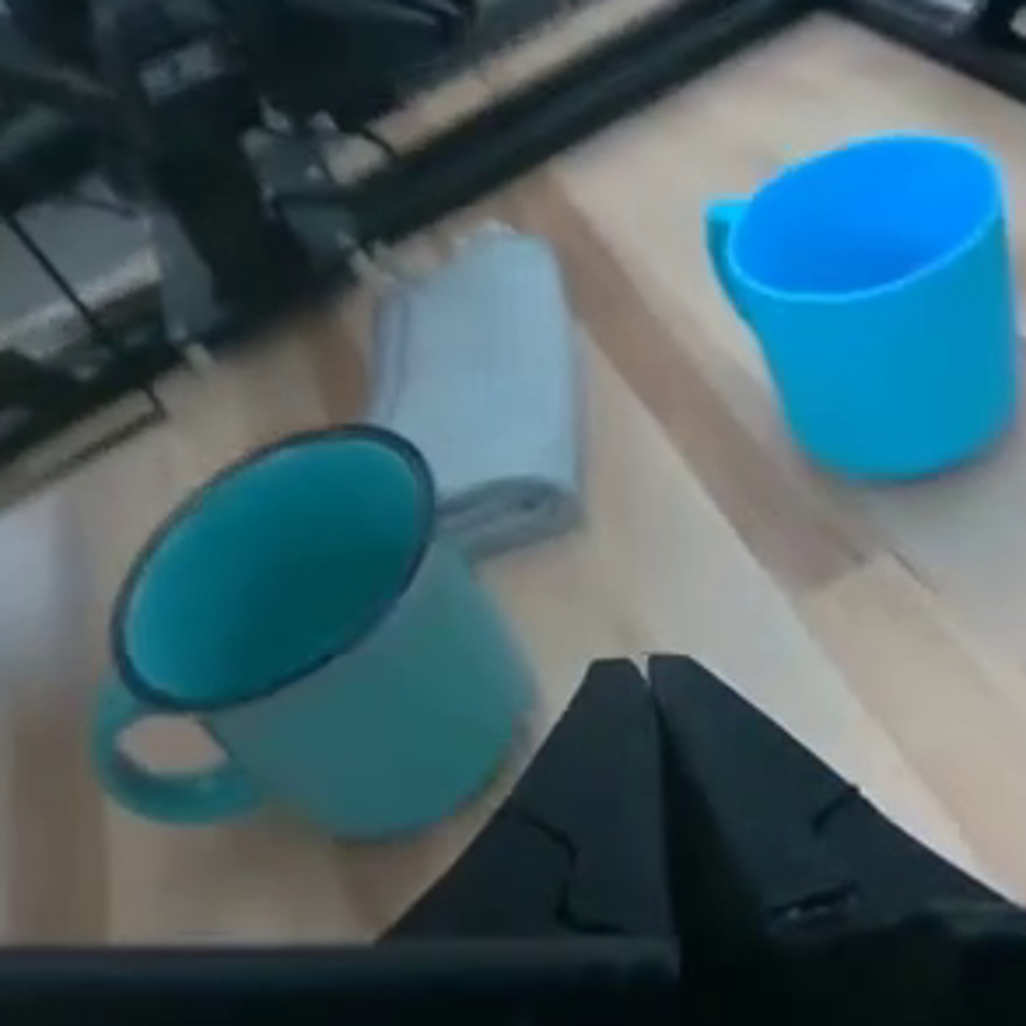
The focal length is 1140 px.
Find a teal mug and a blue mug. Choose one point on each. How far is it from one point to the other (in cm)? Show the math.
Teal mug: pixel (320, 548), depth ≈ 41.1 cm
Blue mug: pixel (866, 243), depth ≈ 40.6 cm
Gap in the image plane ≈ 22.4 cm
Depth gap = 41.1 − 40.6 = 0.5 cm
Total distance = √(gap in the image plane² + depth gap²) = √(22.4² + 0.5²) = 22.4 cm
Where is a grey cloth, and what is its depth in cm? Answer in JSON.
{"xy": [477, 365], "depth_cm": 51.3}
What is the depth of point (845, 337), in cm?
34.7
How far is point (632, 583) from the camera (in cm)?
41.9
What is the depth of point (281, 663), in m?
0.42
